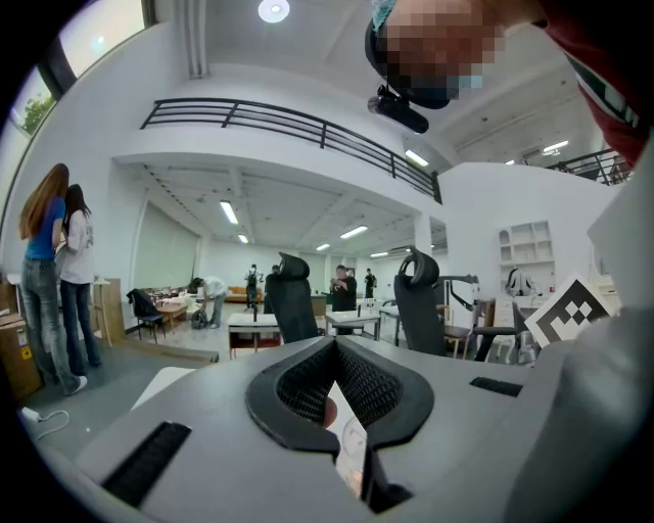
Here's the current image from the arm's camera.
Operator: I'd like the distance from the camera to the spot at pixel x=352, y=256.
Robot: 6.60 metres
Operator: Estimate the camera's range to the spot at pixel x=311, y=311.
Robot: 1.09 metres
Operator: How far away from the viewer does the spot at pixel x=257, y=218 sit?
Robot: 3.74 metres
Operator: I'm checking: the spot at pixel x=328, y=127 further than 3.8 metres from the camera? Return a boolean.
Robot: false
Operator: Guess how far the spot at pixel x=241, y=318 is from the lens.
Robot: 1.50 metres
